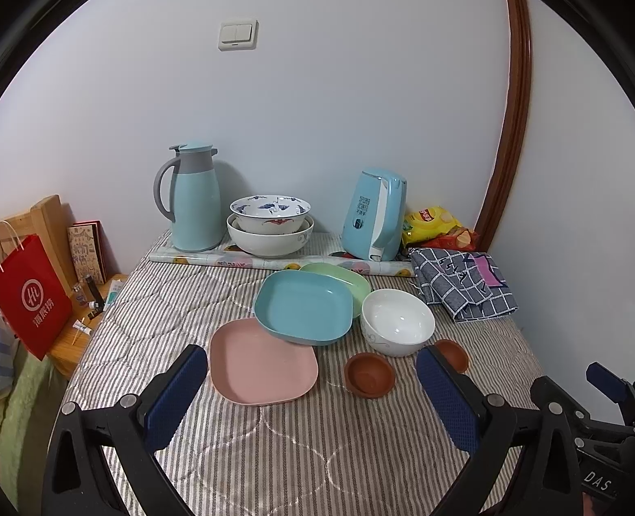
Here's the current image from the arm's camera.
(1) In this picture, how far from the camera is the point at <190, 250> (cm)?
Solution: 52.1 centimetres
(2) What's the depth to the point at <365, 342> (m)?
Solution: 0.385 metres
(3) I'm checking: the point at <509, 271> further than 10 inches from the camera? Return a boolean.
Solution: True
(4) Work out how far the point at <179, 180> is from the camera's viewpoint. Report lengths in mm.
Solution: 451 millimetres
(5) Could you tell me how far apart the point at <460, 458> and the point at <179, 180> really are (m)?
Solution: 0.690 metres
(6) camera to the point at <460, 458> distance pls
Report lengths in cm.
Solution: 21.1 centimetres
